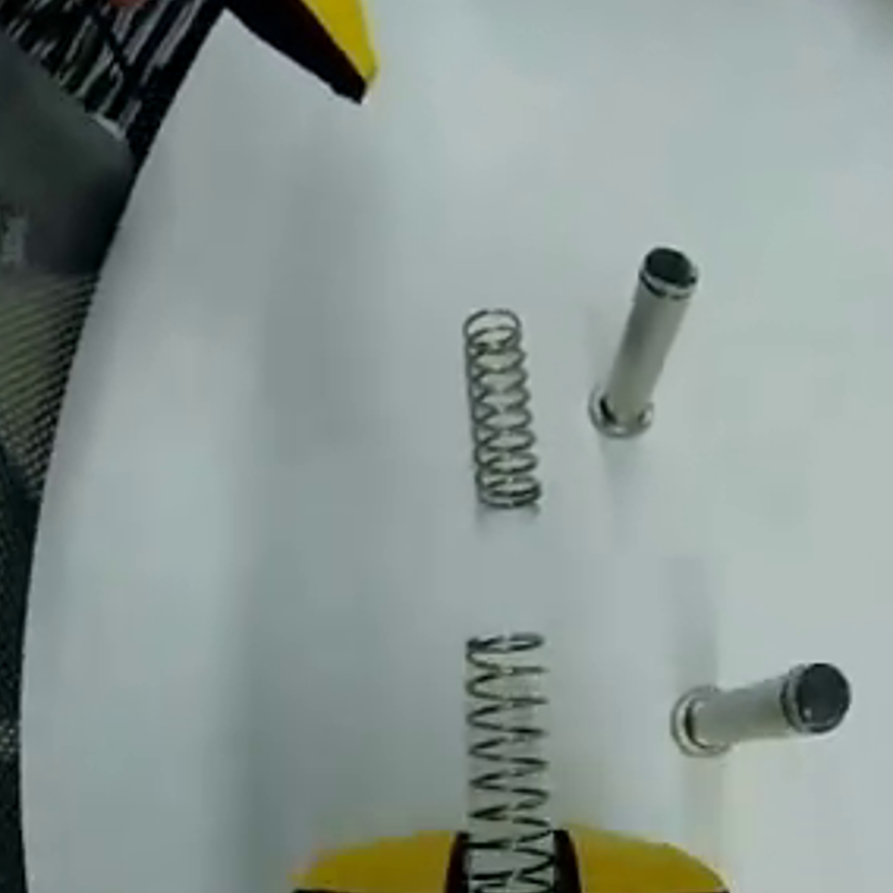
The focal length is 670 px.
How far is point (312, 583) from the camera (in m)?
0.159
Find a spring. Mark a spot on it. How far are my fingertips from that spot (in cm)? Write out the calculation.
Where the fingertips would meet: at (506, 847), depth ≈ 12.5 cm
Spring: at (507, 759), depth ≈ 14.5 cm
Ahead = object depth - fingertip depth = 14.5 - 12.5 = 2.0 cm
Right of the fingertips ≈ 0.1 cm
Down from the fingertips ≈ -1.3 cm
Total distance = √(ahead² + right² + down²) = √(2.0² + 0.1² + (-1.3)²) = 2.4 cm
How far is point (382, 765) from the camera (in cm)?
14.4
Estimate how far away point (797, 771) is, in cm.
14.3
